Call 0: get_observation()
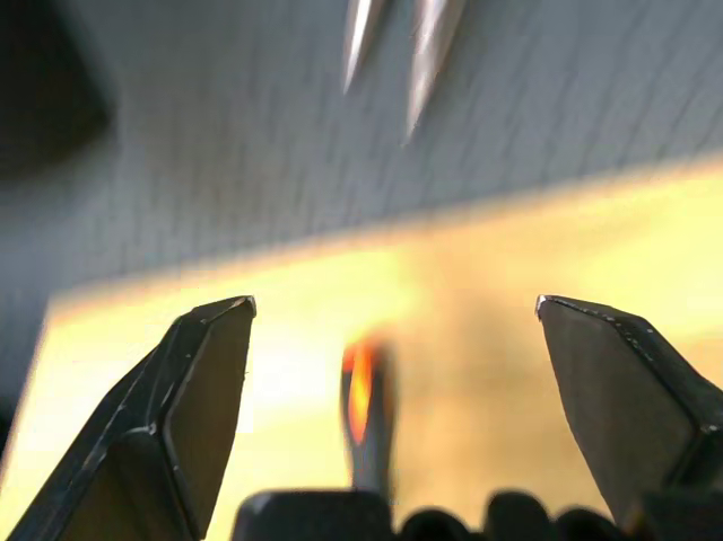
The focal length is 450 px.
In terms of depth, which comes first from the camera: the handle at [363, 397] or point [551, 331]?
Point [551, 331].
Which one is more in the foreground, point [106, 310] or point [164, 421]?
Point [164, 421].
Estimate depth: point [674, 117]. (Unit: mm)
Around 260 millimeters.
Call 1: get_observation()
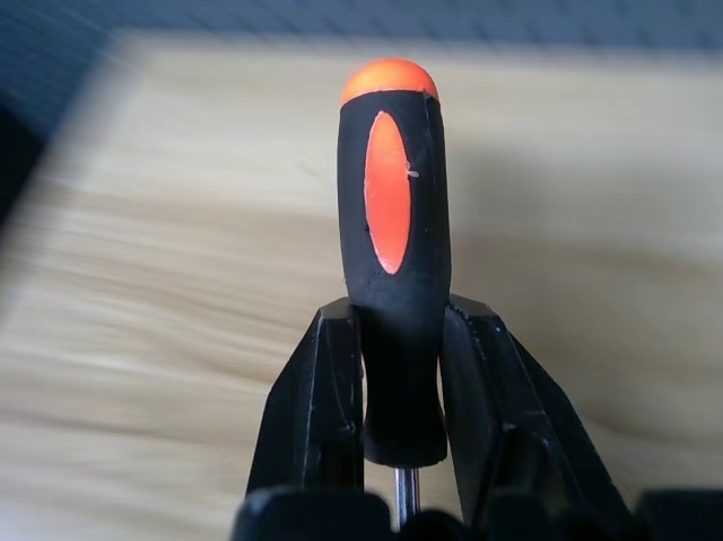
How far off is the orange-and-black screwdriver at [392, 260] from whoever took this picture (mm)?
Around 90 millimeters.
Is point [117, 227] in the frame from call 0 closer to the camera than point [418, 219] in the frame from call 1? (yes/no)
No.
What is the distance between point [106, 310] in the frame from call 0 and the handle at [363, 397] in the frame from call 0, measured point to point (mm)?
Around 220 millimeters.
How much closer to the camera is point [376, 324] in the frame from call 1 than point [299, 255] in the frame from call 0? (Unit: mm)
228 millimeters.
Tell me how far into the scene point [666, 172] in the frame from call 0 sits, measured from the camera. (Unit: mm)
Around 295 millimeters.
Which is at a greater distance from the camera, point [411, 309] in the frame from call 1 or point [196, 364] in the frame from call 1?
Point [196, 364] in the frame from call 1.
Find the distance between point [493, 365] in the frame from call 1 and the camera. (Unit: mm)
Around 72 millimeters.
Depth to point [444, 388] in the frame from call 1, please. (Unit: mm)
Around 90 millimeters.
